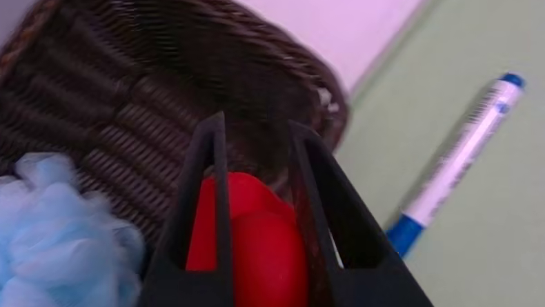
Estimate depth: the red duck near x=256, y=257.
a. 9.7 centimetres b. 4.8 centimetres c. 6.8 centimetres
a

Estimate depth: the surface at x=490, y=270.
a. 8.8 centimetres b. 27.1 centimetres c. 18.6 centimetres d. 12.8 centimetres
b

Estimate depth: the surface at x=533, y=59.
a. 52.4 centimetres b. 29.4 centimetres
b

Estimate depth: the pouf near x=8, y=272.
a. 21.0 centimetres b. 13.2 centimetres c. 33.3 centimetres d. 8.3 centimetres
a

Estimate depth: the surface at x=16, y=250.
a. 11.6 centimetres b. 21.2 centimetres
b

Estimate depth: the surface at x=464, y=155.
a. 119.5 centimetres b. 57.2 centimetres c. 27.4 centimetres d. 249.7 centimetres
c

